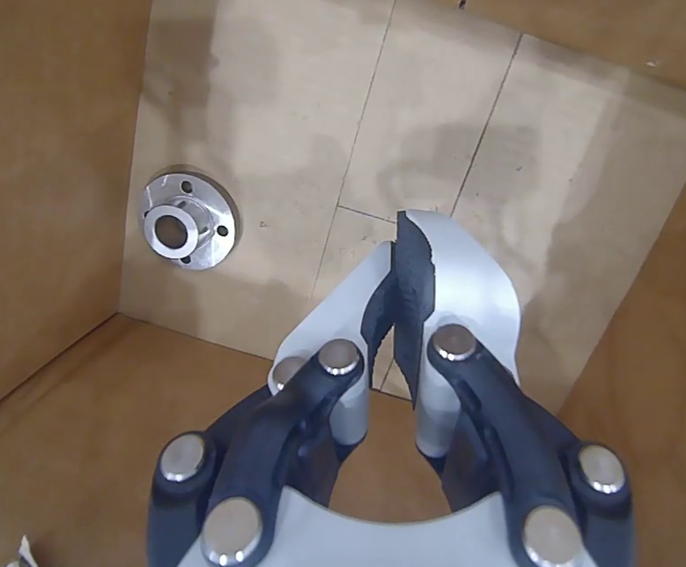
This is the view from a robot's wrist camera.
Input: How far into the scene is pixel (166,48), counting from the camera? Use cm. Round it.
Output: approximately 22 cm
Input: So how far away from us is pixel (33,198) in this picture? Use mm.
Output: approximately 188 mm
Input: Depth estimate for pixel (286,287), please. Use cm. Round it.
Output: approximately 26 cm
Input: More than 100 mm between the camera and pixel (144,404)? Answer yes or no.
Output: yes
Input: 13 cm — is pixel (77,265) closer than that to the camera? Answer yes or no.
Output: no
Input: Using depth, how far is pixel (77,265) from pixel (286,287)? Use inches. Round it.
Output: approximately 4 in
